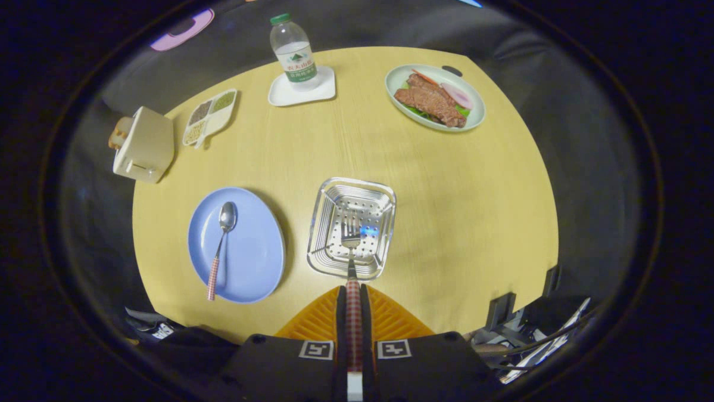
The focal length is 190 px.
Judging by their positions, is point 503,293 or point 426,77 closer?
point 503,293

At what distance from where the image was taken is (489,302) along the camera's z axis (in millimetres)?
233

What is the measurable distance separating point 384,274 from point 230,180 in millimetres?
321

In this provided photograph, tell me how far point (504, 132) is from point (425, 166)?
22.5 centimetres

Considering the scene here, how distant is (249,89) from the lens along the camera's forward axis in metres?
0.342

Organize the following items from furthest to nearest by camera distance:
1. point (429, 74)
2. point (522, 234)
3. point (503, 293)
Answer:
point (429, 74) → point (522, 234) → point (503, 293)

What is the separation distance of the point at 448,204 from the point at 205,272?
0.438 m

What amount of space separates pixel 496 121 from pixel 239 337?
72.4 cm

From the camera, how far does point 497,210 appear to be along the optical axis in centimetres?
26.9

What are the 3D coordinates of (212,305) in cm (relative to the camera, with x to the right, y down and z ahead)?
(-28.8, 22.9, 24.8)

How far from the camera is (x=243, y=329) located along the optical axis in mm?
236

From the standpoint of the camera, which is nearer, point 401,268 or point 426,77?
point 401,268

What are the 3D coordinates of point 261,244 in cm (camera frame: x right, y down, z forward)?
(-15.0, 7.6, 27.3)

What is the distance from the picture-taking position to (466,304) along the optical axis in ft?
0.778

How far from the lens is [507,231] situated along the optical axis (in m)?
0.260

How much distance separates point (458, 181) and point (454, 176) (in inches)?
0.41

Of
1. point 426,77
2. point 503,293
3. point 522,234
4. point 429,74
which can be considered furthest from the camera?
point 429,74

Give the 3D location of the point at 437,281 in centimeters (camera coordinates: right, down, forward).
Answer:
(12.3, 13.6, 25.2)

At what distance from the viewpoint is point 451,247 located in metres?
0.263

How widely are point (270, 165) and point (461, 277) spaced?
0.375 meters

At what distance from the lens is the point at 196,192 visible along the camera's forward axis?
30.2cm

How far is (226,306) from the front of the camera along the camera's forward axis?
0.815 feet
